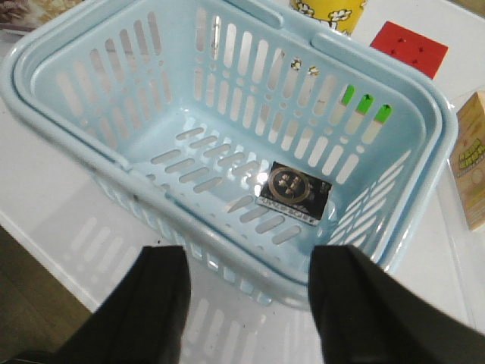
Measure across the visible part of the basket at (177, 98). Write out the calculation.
True size ≈ 30.9 cm
Edges: (32, 33), (415, 225)
Size in pixels = √((415 - 32)² + (225 - 33)²) = 428 px
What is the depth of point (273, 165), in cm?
43.2
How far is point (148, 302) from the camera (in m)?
0.09
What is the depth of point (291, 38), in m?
0.35
